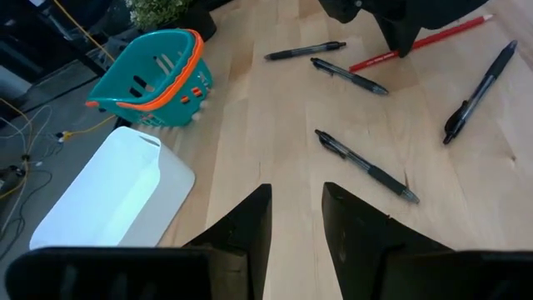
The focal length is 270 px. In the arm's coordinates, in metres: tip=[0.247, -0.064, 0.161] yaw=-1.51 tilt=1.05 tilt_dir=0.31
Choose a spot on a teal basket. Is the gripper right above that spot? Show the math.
Teal basket: at (158, 92)
Spot straight below the gripper: (358, 285)
Error right in the picture ~ -0.222 m
Error up in the picture ~ 0.257 m
Picture right, in the arm's axes = (cos(yaw), sin(yaw)) = (cos(-1.51), sin(-1.51)) = (0.061, -0.998)
Picture up, in the arm's axes = (-sin(yaw), cos(yaw)) = (0.998, 0.061)
Move = error right * picture right + error up * picture up = -0.222 * (0.061, -0.998) + 0.257 * (0.998, 0.061) = (0.243, 0.237) m
Goal = tip + move = (0.247, -0.064) + (0.243, 0.237) = (0.490, 0.173) m
Length of the move = sqrt(0.243**2 + 0.237**2) = 0.339 m
Lined up (within 0.02 m)? 0.339 >= 0.02, so no
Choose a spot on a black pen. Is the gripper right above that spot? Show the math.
Black pen: at (321, 63)
Spot straight below the gripper: (358, 285)
Error right in the picture ~ 0.006 m (as if seen from straight overhead; perspective puts the point's pixel left of the landing spot)
Error up in the picture ~ 0.294 m
Picture right, in the arm's axes = (cos(yaw), sin(yaw)) = (cos(-1.51), sin(-1.51)) = (0.061, -0.998)
Picture up, in the arm's axes = (-sin(yaw), cos(yaw)) = (0.998, 0.061)
Move = error right * picture right + error up * picture up = 0.006 * (0.061, -0.998) + 0.294 * (0.998, 0.061) = (0.294, 0.012) m
Goal = tip + move = (0.247, -0.064) + (0.294, 0.012) = (0.541, -0.052) m
Length of the move = sqrt(0.294**2 + 0.012**2) = 0.294 m
Lined up (within 0.02 m)? 0.294 >= 0.02, so no
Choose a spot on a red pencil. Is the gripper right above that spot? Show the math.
Red pencil: at (478, 21)
Spot straight below the gripper: (358, 285)
Error right in the picture ~ 0.196 m
Error up in the picture ~ 0.268 m
Picture right, in the arm's axes = (cos(yaw), sin(yaw)) = (cos(-1.51), sin(-1.51)) = (0.061, -0.998)
Picture up, in the arm's axes = (-sin(yaw), cos(yaw)) = (0.998, 0.061)
Move = error right * picture right + error up * picture up = 0.196 * (0.061, -0.998) + 0.268 * (0.998, 0.061) = (0.279, -0.179) m
Goal = tip + move = (0.247, -0.064) + (0.279, -0.179) = (0.526, -0.243) m
Length of the move = sqrt(0.279**2 + (-0.179)**2) = 0.331 m
Lined up (within 0.02 m)? 0.331 >= 0.02, so no
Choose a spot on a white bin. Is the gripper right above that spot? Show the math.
White bin: at (115, 208)
Spot straight below the gripper: (358, 285)
Error right in the picture ~ -0.360 m
Error up in the picture ~ 0.141 m
Picture right, in the arm's axes = (cos(yaw), sin(yaw)) = (cos(-1.51), sin(-1.51)) = (0.061, -0.998)
Picture up, in the arm's axes = (-sin(yaw), cos(yaw)) = (0.998, 0.061)
Move = error right * picture right + error up * picture up = -0.360 * (0.061, -0.998) + 0.141 * (0.998, 0.061) = (0.119, 0.368) m
Goal = tip + move = (0.247, -0.064) + (0.119, 0.368) = (0.366, 0.304) m
Length of the move = sqrt(0.119**2 + 0.368**2) = 0.387 m
Lined up (within 0.02 m)? 0.387 >= 0.02, so no
